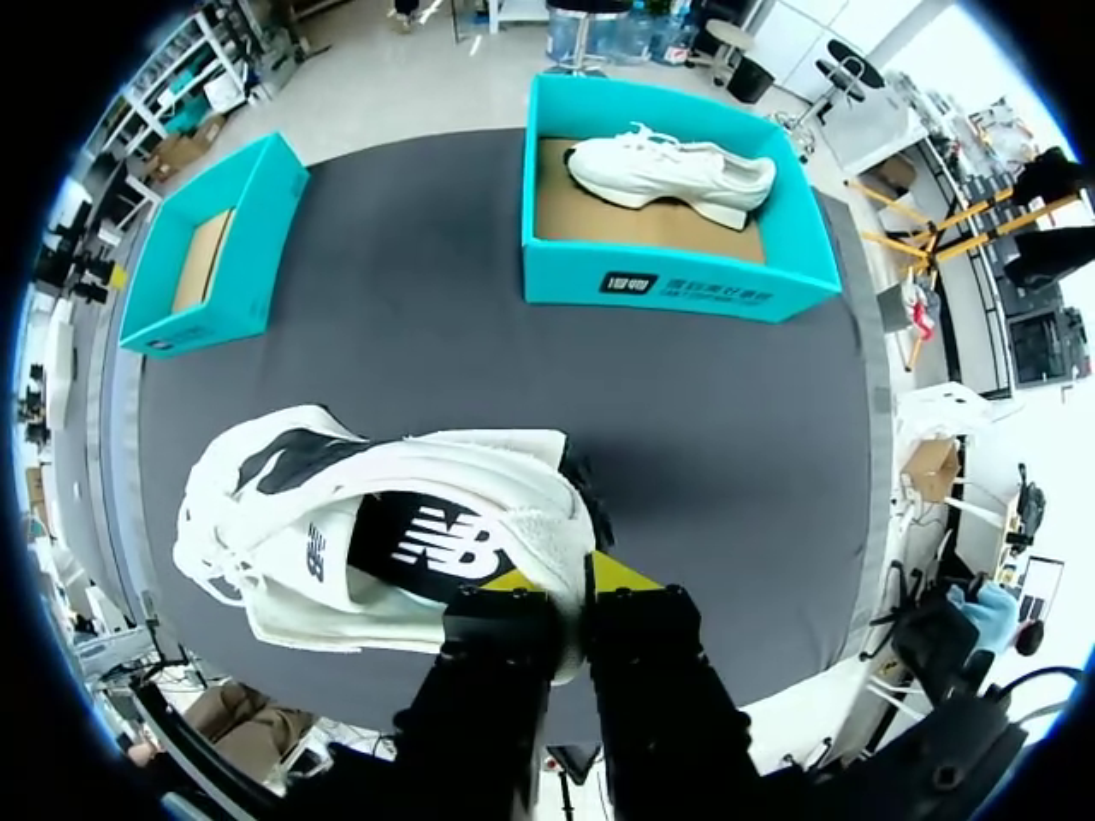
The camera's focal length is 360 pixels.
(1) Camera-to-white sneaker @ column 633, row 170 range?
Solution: 37.1 cm
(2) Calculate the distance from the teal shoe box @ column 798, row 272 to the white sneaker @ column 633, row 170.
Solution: 26.1 cm
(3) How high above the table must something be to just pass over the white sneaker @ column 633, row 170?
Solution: 10.6 cm
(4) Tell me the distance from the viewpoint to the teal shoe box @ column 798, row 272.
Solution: 39.7 cm
